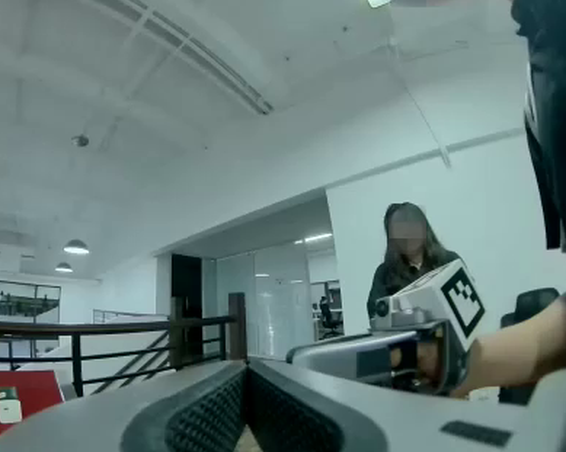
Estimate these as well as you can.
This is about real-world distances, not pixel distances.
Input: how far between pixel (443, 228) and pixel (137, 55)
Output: 10.8 ft
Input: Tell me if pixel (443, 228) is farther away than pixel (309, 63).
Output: No
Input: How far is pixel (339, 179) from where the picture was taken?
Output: 6.6 ft
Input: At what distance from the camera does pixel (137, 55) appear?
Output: 5.8 ft
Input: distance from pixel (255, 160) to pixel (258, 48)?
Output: 4.1 ft
